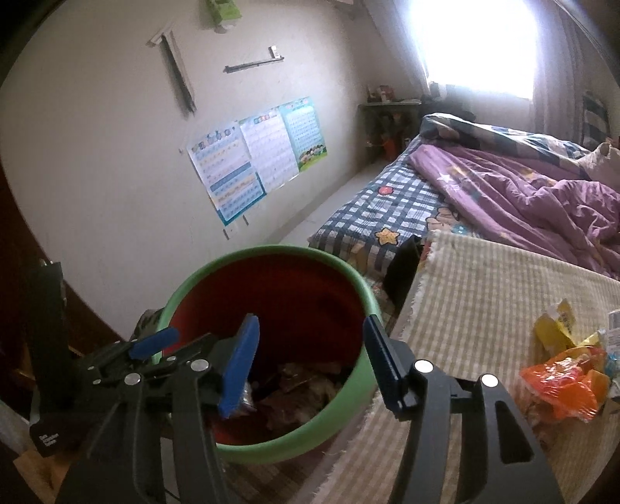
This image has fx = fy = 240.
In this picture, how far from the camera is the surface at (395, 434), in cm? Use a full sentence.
The distance between the lens and the surface at (395, 434) is 15.3 centimeters.

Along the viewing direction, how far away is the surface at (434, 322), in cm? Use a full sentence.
The surface at (434, 322) appears at a camera distance of 22.1 centimeters.

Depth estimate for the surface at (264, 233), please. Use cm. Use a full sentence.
From the lens, the surface at (264, 233) is about 173.3 centimeters away.

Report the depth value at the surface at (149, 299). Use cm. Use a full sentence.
Along the camera's viewing axis, the surface at (149, 299) is 115.6 centimeters out.

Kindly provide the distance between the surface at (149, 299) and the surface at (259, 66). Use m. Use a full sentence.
Taking depth into account, the surface at (149, 299) and the surface at (259, 66) are 1.689 meters apart.

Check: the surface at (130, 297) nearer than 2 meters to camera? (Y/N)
Y

